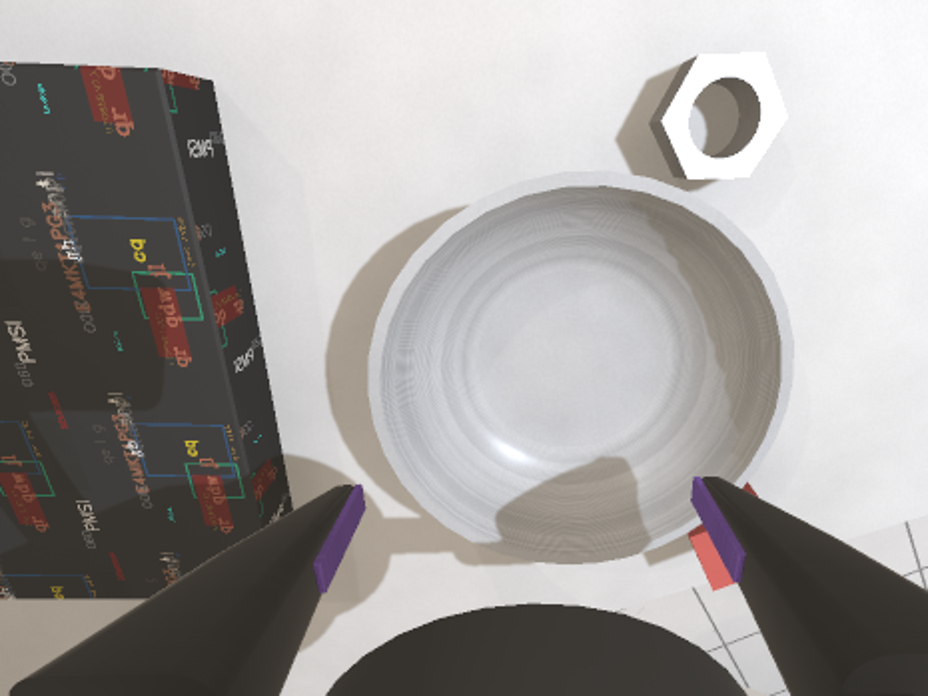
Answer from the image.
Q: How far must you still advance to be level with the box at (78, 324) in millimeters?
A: 10
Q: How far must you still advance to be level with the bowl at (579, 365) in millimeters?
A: 31
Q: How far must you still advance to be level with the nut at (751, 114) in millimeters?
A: 25
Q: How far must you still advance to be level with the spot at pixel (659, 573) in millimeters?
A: 40
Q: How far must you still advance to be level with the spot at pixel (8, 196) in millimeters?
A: 9
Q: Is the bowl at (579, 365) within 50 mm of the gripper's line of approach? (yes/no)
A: yes
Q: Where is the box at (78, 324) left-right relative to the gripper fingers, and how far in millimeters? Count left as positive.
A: 110
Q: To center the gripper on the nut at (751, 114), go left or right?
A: right
